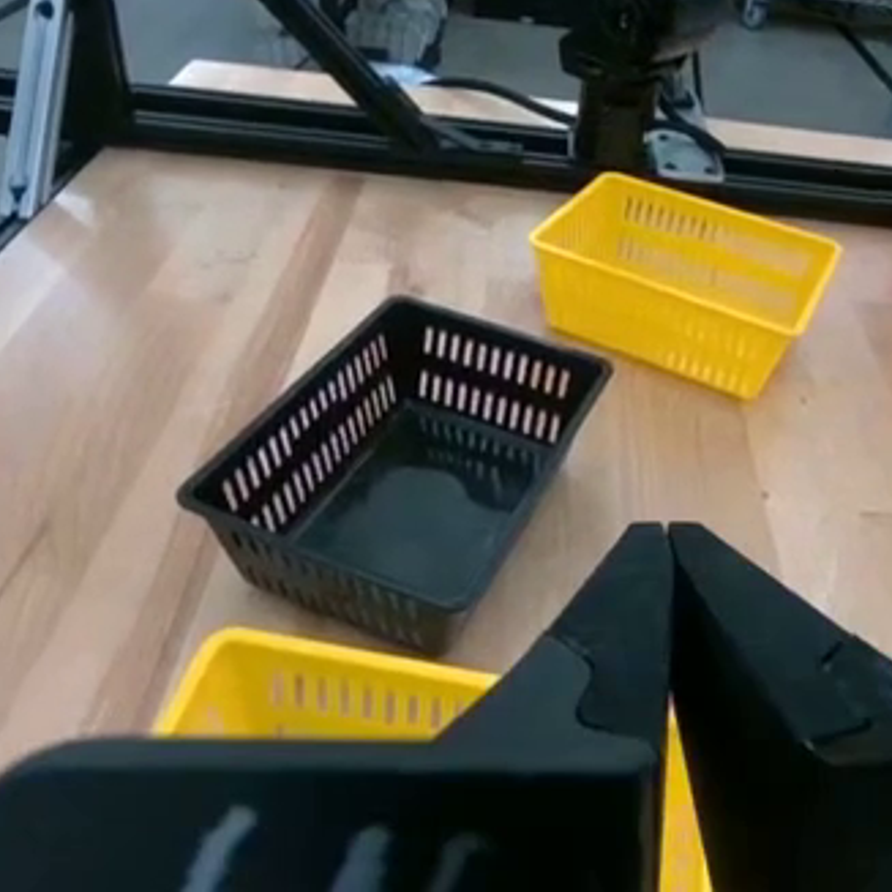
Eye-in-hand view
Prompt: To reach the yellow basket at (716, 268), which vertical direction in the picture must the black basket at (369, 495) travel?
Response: Up.

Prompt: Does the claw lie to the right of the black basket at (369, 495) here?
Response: Yep.

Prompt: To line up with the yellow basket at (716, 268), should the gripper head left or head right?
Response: Right.

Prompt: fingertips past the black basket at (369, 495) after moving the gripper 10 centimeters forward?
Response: Nope.

